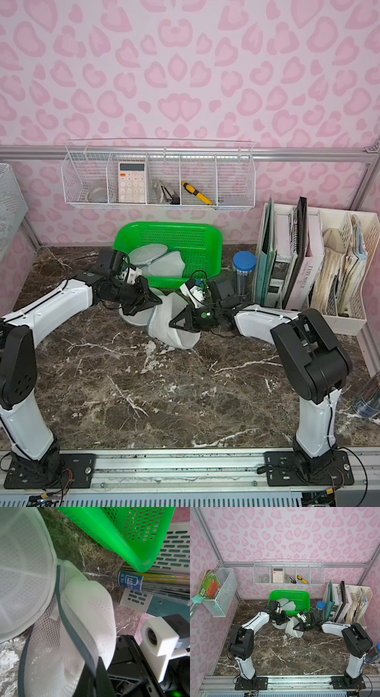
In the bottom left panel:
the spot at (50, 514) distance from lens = 0.14 m
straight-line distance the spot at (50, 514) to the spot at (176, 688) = 0.32 m
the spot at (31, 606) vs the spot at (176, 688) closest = the spot at (31, 606)
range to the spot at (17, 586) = 0.14 m
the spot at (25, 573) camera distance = 0.14 m
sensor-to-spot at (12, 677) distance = 0.17 m
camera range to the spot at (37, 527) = 0.13 m
